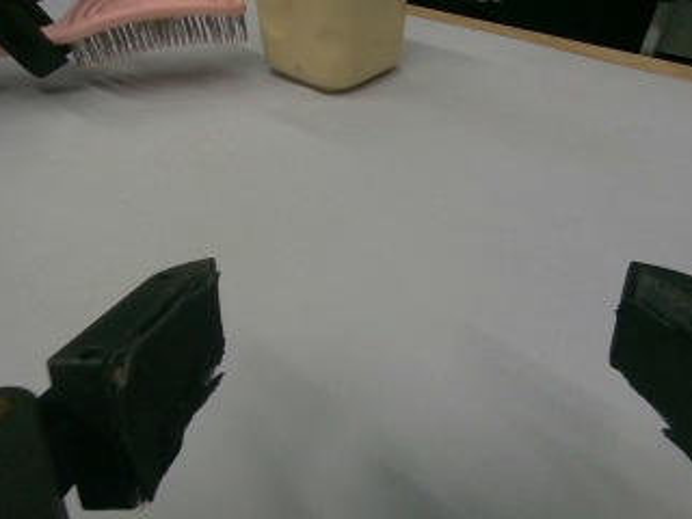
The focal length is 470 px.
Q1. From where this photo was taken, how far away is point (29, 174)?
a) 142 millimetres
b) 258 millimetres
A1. b

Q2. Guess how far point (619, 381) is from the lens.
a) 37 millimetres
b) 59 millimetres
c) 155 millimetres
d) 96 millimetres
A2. c

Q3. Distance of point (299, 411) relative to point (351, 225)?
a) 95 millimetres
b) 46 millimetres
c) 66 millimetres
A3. a

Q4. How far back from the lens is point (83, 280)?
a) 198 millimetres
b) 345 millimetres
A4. a

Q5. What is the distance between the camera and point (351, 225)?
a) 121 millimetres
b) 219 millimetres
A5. b

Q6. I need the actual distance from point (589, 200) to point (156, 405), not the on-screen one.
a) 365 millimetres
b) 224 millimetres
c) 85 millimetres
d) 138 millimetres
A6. b

